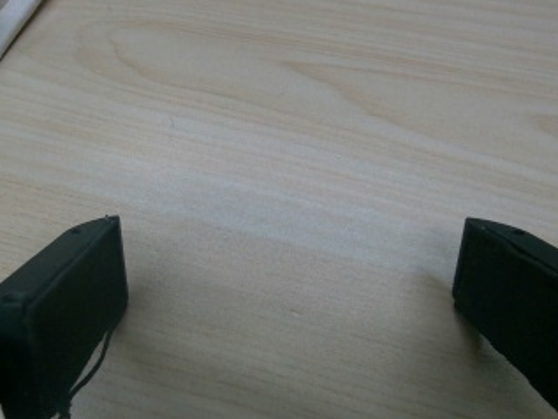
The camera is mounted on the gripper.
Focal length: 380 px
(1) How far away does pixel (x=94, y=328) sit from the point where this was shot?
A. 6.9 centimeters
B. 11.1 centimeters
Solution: A
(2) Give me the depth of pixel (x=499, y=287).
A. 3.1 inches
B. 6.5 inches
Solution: A
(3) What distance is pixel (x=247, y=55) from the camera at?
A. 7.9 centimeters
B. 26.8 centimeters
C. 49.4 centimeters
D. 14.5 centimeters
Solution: D
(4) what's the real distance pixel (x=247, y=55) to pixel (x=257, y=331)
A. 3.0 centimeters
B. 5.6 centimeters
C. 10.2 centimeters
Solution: C
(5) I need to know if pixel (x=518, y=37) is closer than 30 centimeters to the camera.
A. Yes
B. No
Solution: A
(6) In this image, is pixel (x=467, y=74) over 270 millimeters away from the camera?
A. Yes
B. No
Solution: B
